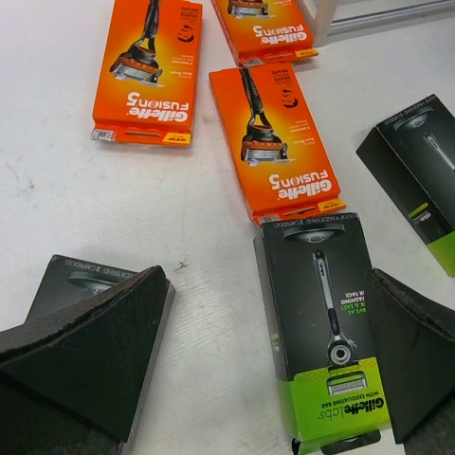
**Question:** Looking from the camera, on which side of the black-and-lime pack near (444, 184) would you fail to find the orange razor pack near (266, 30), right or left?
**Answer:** right

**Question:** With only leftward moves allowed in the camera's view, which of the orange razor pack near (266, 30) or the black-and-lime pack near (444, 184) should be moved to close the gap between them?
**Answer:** the black-and-lime pack

